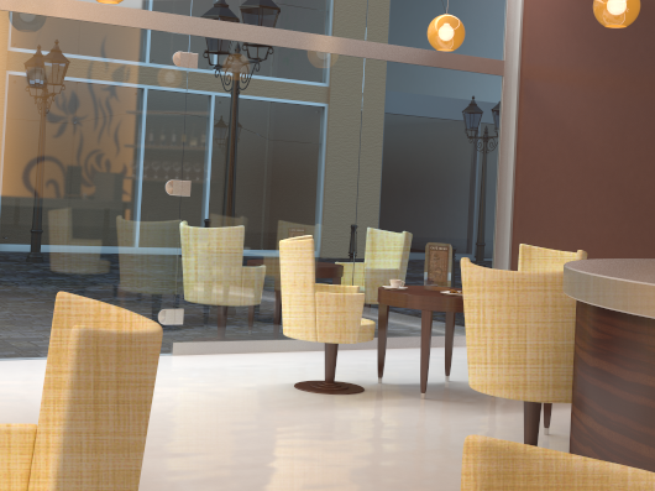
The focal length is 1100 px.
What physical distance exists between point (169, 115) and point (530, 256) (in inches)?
117

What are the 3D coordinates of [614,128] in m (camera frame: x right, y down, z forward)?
(2.39, -0.98, 9.11)

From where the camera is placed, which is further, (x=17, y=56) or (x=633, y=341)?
(x=17, y=56)

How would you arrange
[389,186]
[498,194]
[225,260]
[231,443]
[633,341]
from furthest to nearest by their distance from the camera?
1. [498,194]
2. [389,186]
3. [225,260]
4. [231,443]
5. [633,341]

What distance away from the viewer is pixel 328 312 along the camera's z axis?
23.5 feet

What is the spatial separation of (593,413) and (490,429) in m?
2.86

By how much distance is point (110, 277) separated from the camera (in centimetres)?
827

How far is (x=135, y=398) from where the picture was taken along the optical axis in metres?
2.38

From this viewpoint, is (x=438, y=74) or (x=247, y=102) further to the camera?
(x=438, y=74)

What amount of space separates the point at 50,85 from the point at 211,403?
9.03 feet

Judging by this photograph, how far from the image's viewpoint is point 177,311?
8.56m

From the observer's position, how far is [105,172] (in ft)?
26.8

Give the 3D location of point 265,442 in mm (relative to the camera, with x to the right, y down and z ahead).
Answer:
(-328, 1024, 5820)

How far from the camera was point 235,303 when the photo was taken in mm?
8832

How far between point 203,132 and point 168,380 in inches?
82.8

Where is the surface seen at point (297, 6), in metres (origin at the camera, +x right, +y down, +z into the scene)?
(-0.25, -1.97, 8.94)

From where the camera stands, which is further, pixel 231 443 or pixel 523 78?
pixel 523 78

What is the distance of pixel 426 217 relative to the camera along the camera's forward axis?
978 centimetres

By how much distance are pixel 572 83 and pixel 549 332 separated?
15.2 feet

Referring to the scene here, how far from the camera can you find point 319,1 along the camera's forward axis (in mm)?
9047

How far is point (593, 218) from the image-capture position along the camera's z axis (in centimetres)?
931

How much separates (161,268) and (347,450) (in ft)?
10.5

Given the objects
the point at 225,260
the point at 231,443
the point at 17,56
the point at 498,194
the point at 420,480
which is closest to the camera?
the point at 420,480
